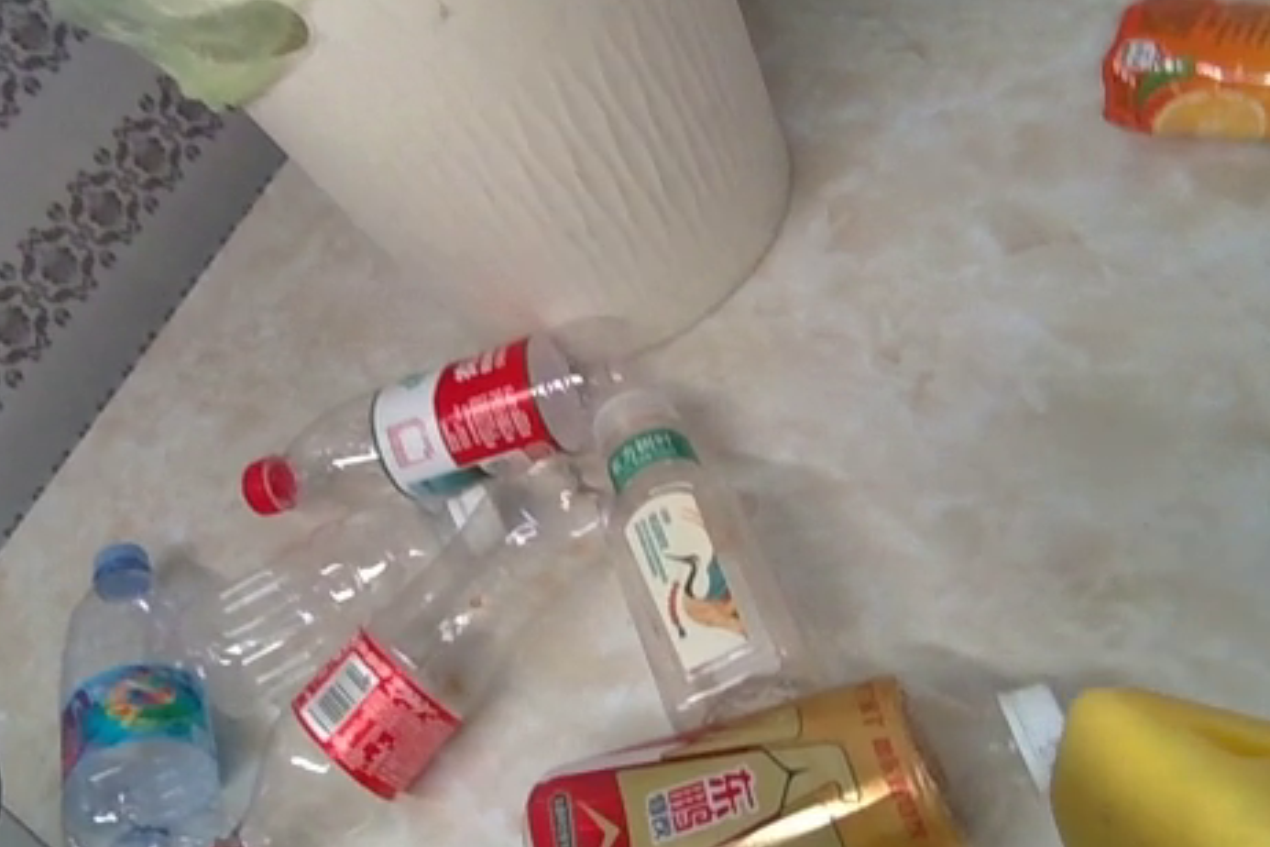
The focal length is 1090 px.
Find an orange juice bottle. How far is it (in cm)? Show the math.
Location: (1246, 70)
Edges: (1246, 137), (1261, 0)
Apparent span = √((1261 - 1246)² + (137 - 0)²) = 138 px
Real span ≈ 5.7 cm
Depth = focal length · real span / apparent span = 1090 · 5.7 / 138 = 45.0 cm
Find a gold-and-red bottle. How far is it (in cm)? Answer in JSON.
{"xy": [738, 823], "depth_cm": 34.4}
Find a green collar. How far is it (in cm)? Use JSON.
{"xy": [652, 455], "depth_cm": 47.2}
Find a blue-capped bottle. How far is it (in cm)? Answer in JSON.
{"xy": [136, 721], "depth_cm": 50.1}
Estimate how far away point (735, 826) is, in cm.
34.4
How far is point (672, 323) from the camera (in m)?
0.566
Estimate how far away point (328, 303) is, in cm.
75.4
